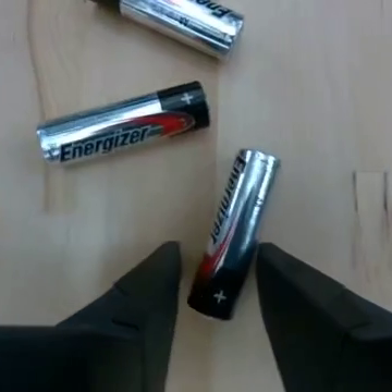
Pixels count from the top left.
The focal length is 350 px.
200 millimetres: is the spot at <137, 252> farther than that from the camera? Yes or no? no
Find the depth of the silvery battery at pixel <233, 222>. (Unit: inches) Somewhere near 3.8 inches.
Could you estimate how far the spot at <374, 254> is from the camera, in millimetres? Estimated at 109 millimetres.
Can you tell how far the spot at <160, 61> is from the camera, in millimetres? Depth: 110 millimetres.
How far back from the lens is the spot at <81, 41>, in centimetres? That's 10.9 centimetres.
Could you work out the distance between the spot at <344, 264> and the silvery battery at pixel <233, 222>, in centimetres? My estimate is 3.9 centimetres.
